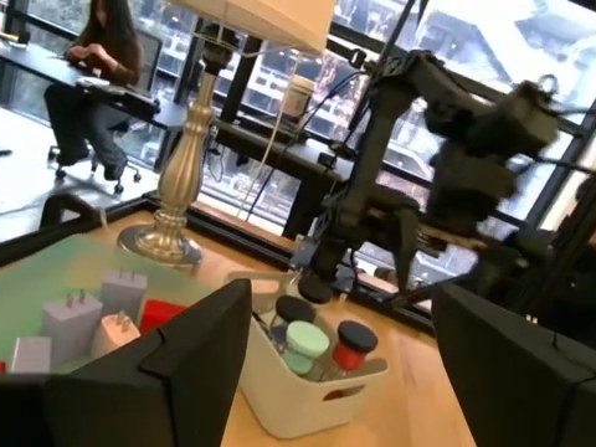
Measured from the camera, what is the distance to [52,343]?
0.360m

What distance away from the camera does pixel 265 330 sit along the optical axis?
431mm

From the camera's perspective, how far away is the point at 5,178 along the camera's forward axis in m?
2.534

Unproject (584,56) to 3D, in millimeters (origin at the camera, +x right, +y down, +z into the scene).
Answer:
(2213, -1292, 3060)

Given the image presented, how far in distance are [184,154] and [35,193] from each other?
247.4 centimetres

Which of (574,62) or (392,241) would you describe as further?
(574,62)

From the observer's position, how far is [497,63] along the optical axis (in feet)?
10.450

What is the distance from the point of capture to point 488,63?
10.482ft

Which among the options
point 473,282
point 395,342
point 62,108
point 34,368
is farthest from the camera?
point 62,108

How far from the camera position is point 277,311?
424mm

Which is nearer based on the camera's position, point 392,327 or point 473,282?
point 473,282

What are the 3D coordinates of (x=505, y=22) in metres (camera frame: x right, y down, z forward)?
(1.622, -1.564, 3.100)

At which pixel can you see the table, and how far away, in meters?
(424, 388), 0.579 meters

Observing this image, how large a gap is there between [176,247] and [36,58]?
7.229 feet

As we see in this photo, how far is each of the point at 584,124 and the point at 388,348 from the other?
10.863ft

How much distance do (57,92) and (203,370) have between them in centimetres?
312.9

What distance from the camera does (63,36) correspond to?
130.67 inches

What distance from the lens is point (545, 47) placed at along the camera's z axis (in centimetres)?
309.9
